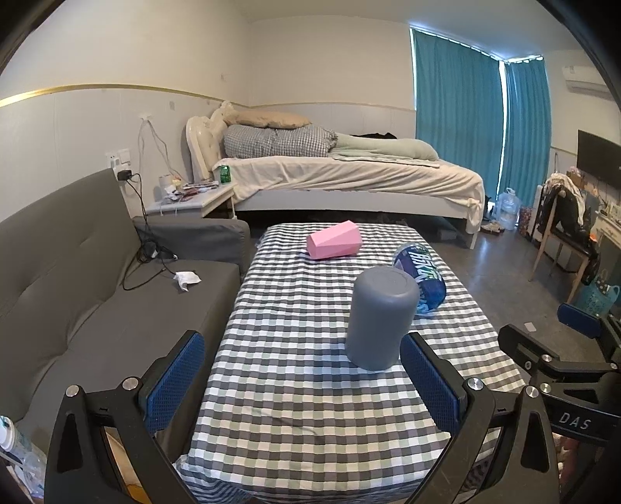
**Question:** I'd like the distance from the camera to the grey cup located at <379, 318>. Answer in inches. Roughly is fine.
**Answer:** 8 in

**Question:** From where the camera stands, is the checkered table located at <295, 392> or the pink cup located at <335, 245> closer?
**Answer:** the checkered table

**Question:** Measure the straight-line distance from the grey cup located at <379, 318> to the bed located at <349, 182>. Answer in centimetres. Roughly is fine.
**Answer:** 139 cm

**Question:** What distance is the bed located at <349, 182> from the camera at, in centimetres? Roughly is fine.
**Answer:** 145 cm

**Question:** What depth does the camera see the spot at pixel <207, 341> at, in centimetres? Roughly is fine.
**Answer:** 61 cm

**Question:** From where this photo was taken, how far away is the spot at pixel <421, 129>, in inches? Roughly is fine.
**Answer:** 96 in

